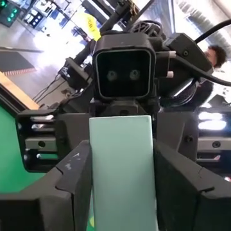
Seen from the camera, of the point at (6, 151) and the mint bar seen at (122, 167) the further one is the point at (6, 151).
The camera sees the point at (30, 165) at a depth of 7.0 inches.
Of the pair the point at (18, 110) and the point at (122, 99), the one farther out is the point at (18, 110).
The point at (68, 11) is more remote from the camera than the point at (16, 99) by 152.4 inches.
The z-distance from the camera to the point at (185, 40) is 8.7 inches.
